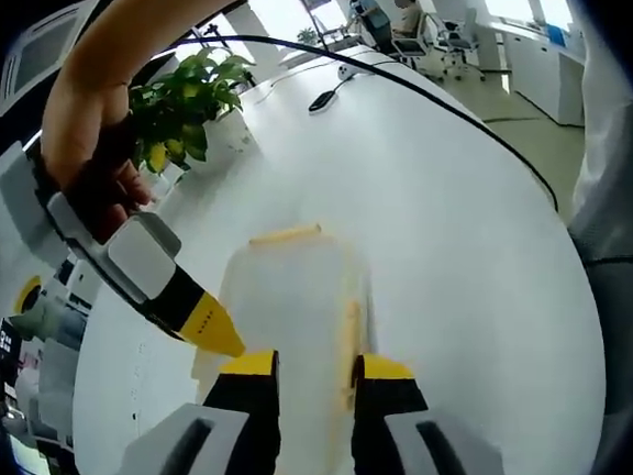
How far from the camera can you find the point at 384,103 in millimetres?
404

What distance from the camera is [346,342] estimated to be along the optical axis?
0.177 metres

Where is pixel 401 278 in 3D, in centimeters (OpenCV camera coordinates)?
(7.4, 3.5, 19.1)

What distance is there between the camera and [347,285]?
0.209 m

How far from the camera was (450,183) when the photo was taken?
22.7 cm

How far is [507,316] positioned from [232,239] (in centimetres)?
34.3

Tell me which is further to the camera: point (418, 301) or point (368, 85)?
point (368, 85)

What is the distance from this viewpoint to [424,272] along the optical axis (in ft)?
0.607

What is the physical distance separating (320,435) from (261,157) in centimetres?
47.6

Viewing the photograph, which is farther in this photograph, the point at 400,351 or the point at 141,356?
the point at 141,356

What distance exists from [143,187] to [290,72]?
4.848ft

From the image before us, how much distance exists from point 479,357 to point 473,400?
0.033 metres

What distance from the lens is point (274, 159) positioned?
427 mm

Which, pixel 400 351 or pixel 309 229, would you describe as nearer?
pixel 400 351

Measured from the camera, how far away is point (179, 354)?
23.8 centimetres

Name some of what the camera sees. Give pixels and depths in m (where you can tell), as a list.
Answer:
- distant desk (328, 46)
- black cable (406, 84)
- clear plastic container (293, 316)
- white table (464, 239): 0.184 m
- potted plant (184, 107): 0.358 m

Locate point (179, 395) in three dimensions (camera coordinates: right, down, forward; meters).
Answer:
(-0.170, 0.192, 0.200)

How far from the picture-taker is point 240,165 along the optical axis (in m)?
0.488
